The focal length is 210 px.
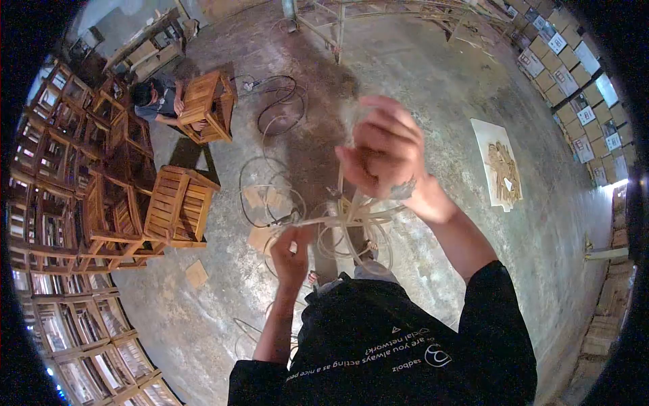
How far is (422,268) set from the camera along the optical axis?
1.383 m

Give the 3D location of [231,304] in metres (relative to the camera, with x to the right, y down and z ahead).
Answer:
(-0.695, 0.690, 1.339)

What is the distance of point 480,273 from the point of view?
0.257 meters

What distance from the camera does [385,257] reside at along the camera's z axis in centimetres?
142.3

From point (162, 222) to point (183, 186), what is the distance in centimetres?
27.3

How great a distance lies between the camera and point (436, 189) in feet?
0.797

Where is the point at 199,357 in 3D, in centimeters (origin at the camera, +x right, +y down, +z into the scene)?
(-103.3, 119.7, 117.5)

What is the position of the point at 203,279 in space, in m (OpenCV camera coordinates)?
(-0.933, 0.515, 1.359)

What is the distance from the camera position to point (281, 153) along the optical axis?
1539mm

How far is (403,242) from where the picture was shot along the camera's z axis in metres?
1.443

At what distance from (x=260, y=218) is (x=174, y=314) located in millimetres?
1154

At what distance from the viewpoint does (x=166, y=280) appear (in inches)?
51.01

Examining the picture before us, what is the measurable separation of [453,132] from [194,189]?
7.661ft

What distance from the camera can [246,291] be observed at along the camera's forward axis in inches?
54.10

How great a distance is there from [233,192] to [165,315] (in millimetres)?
1246

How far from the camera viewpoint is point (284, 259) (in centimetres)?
36.7
